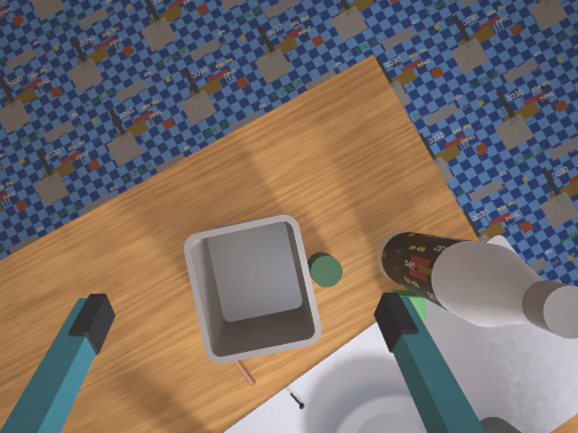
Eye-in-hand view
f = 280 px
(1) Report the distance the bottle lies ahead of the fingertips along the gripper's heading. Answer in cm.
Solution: ~6.6 cm
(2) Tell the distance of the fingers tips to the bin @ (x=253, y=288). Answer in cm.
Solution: ~26.1 cm
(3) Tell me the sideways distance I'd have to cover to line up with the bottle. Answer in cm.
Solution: Right by 16.5 cm
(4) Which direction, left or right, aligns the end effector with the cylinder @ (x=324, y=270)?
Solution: Right
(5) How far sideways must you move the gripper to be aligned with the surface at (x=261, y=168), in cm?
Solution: Right by 1.7 cm
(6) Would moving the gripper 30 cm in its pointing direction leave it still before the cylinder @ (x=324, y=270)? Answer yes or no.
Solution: No
